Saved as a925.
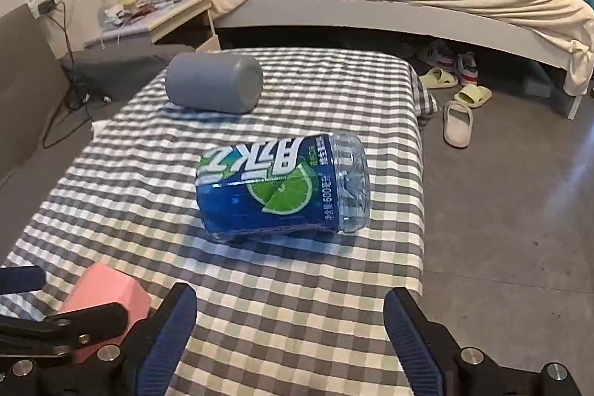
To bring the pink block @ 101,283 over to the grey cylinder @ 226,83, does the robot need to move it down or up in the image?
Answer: Up.
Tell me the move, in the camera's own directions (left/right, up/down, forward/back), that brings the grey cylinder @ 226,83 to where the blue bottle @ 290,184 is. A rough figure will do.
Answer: Right: 7 cm, down: 12 cm, back: 13 cm.
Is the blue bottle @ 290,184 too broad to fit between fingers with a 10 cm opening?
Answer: No.
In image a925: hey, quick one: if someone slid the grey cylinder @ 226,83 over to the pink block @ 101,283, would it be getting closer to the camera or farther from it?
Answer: Closer.
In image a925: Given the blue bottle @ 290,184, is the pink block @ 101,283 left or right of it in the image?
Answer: Left.
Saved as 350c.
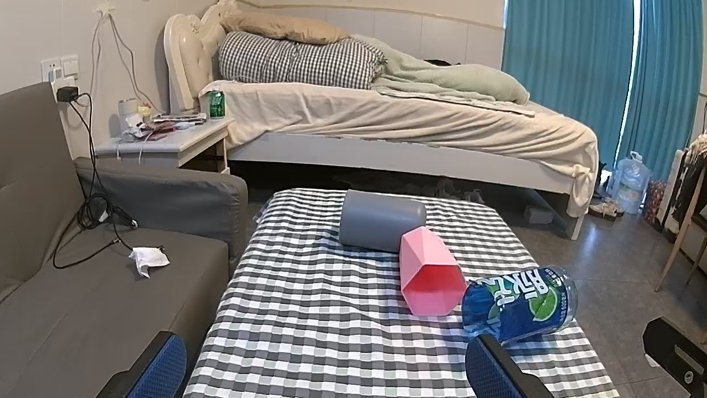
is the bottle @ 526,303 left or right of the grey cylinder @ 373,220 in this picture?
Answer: Right.
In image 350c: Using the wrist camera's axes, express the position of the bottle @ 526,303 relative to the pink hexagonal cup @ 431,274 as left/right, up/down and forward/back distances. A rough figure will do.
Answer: Right: 8 cm, down: 2 cm, back: 6 cm.
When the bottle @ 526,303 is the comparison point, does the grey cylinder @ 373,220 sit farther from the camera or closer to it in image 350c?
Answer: Farther.
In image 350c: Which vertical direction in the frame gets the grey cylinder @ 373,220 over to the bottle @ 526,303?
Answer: Down.
